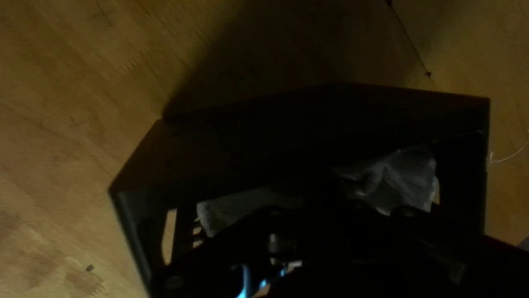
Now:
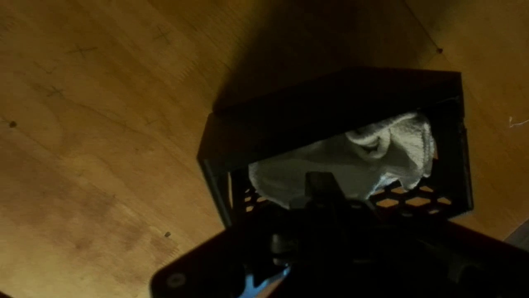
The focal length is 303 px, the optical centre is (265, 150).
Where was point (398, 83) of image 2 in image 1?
[402, 103]
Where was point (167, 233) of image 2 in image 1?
[90, 266]
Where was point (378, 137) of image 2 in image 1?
[368, 170]
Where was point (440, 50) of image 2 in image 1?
[429, 74]
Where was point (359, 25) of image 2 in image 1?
[345, 35]
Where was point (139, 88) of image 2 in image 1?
[65, 79]
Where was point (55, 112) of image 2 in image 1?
out of view
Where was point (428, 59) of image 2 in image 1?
[416, 82]
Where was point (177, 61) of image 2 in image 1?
[119, 49]
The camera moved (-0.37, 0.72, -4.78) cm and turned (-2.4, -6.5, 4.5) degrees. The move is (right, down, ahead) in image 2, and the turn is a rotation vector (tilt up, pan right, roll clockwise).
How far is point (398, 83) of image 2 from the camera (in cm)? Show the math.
In image 1: (402, 103)
Lens distortion: small
With the camera's turn undone = (402, 103) rotated by (2.4, 6.5, -4.5) degrees = (442, 74)
Disparity in x = 442 - 398 = 44 px
Pixels from centre = 442 - 265 = 177 px
Depth = (focal length * move right - pixels from centre * move ahead) / disparity = (303 * (-0.37) - 177 * (-4.78)) / 44 = (-112.11 - (-846.06)) / 44 = 733.95 / 44 = 16.7 cm
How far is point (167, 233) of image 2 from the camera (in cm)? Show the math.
In image 1: (90, 266)
Lens distortion: small
With the camera's turn undone = (90, 266) rotated by (2.4, 6.5, -4.5) degrees = (144, 257)
Disparity in y = 257 - 233 = 24 px
Pixels from centre = 257 - 150 = 107 px
Depth = (focal length * move down - pixels from centre * move ahead) / disparity = (303 * 0.72 - 107 * (-4.78)) / 24 = (218.16 - (-511.46)) / 24 = 729.62 / 24 = 30.4 cm
